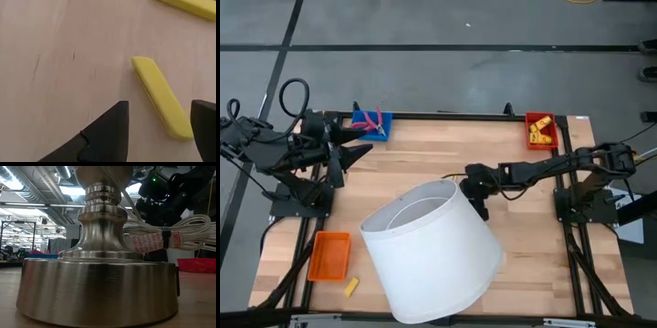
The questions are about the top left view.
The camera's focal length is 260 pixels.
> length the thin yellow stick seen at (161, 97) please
around 5.6 cm
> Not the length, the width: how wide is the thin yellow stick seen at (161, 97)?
around 1.4 cm
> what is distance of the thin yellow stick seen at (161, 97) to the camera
around 15.2 cm
